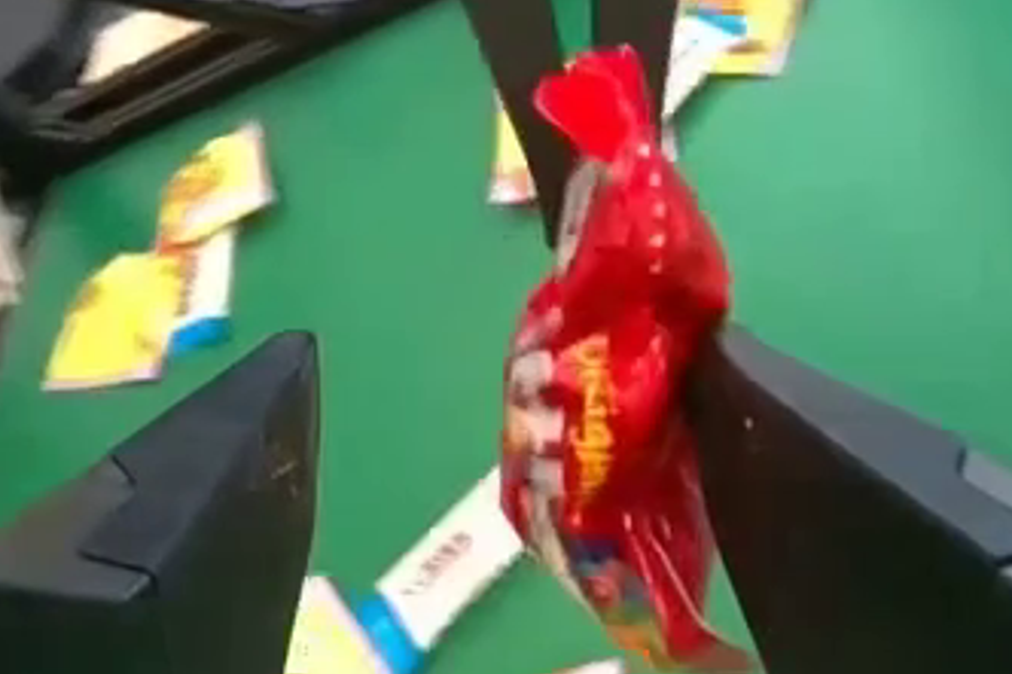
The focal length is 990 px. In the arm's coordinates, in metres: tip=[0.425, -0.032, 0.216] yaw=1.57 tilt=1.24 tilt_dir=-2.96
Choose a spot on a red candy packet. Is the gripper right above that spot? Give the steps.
Red candy packet: pixel (632, 300)
Where the gripper would land: (519, 371)
Offset right in the image ≈ 0.015 m
Offset up in the image ≈ 0.001 m
Image right, in the arm's axes = (cos(yaw), sin(yaw)) = (cos(1.57), sin(1.57)) = (0.001, 1.000)
Image up, in the arm's axes = (-sin(yaw), cos(yaw)) = (-1.000, 0.001)
Move = offset right · image right + offset up · image up = 0.015 · (0.001, 1.000) + 0.001 · (-1.000, 0.001) = (-0.001, 0.015) m
Target = tip + move = (0.425, -0.032) + (-0.001, 0.015) = (0.424, -0.017) m
Distance to move = √((-0.001)² + 0.015²) = 0.015 m
Lined up (within 0.02 m)? 0.015 < 0.02, so yes
